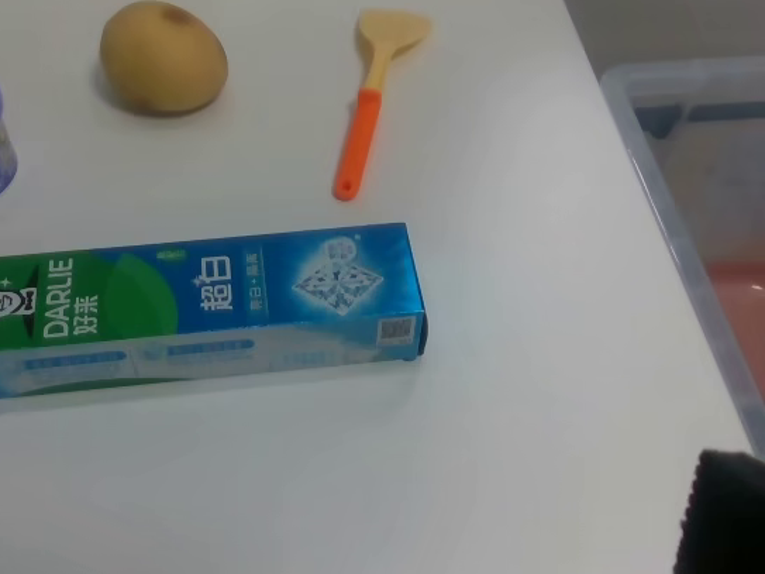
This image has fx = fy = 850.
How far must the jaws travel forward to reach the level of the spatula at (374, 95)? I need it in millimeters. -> 443 millimeters
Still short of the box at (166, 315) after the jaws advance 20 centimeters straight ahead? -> yes
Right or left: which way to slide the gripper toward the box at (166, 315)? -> left
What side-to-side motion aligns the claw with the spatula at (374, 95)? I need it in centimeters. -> right: 3.7 centimeters
